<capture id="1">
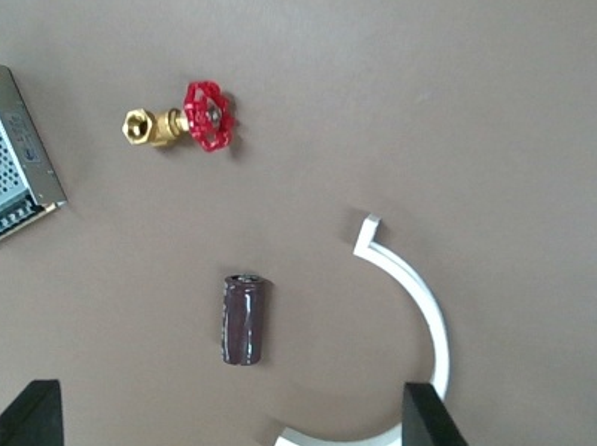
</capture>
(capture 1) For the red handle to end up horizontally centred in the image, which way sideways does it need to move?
right
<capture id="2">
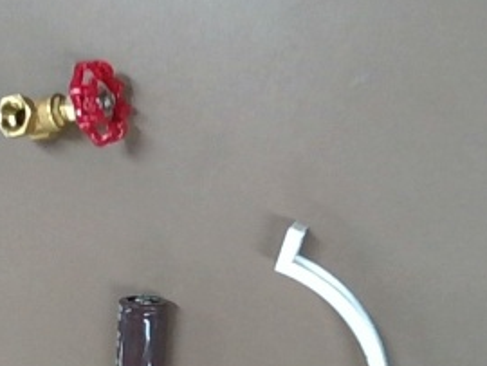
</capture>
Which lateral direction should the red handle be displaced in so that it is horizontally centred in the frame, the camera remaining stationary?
right
